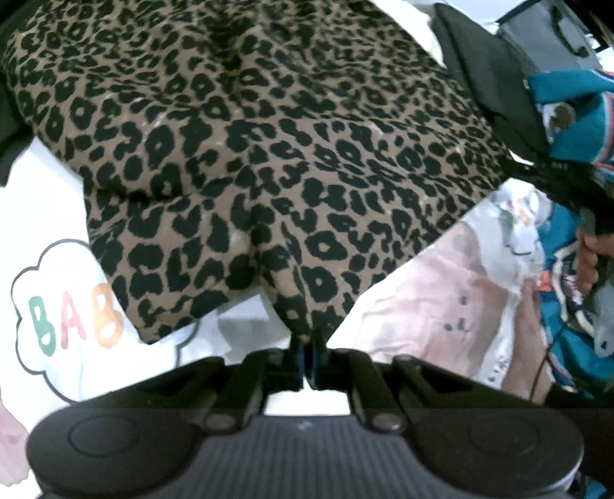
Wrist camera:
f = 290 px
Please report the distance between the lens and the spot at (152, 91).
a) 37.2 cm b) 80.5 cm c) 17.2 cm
c
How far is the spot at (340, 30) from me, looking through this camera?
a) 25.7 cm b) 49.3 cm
a
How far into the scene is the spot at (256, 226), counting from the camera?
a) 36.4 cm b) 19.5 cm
b
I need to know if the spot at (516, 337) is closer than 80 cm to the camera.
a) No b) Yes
b
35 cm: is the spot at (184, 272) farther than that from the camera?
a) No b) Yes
a
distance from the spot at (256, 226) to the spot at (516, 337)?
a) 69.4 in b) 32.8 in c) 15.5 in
c
